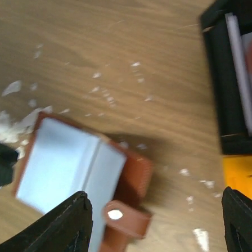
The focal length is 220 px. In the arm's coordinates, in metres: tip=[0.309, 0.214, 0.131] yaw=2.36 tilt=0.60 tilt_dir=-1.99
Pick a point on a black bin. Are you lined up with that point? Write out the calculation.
Black bin: at (223, 75)
Going straight down, the gripper lands at: (186, 172)
Offset right in the picture ≈ 0.035 m
Offset up in the picture ≈ 0.080 m
Picture right, in the arm's axes = (cos(yaw), sin(yaw)) = (cos(2.36), sin(2.36)) = (-0.710, 0.704)
Picture up, in the arm's axes = (-sin(yaw), cos(yaw)) = (-0.704, -0.710)
Move = offset right × picture right + offset up × picture up = 0.035 × (-0.710, 0.704) + 0.080 × (-0.704, -0.710) = (-0.081, -0.032) m
New position = tip + move = (0.309, 0.214) + (-0.081, -0.032) = (0.228, 0.182) m
Distance to move = √((-0.081)² + (-0.032)²) = 0.087 m
Lined up (within 0.02 m)? 0.087 ≥ 0.02, so no
